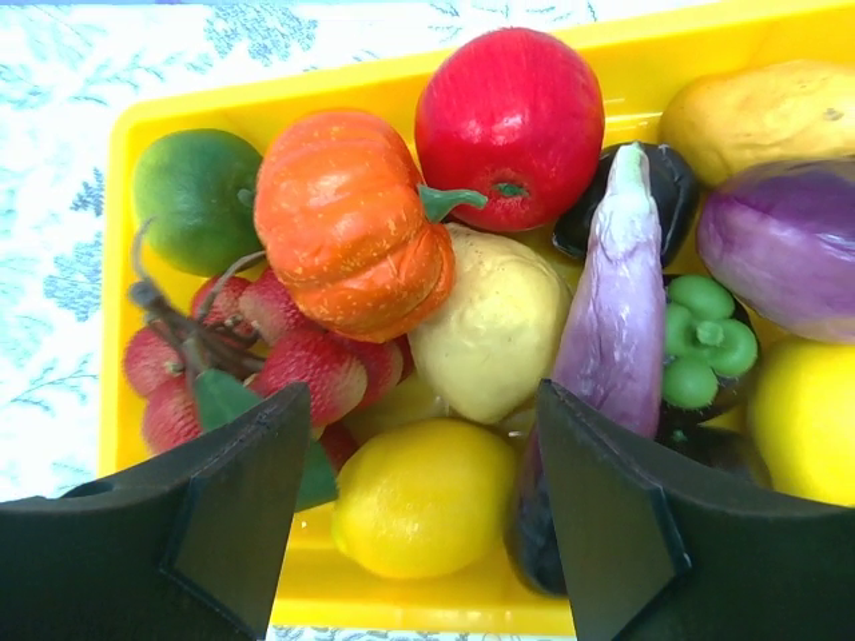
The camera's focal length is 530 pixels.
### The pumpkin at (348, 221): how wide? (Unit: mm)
77 millimeters.

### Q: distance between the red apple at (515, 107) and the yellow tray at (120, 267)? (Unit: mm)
197 millimeters.

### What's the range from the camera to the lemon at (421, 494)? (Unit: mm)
208 millimeters.

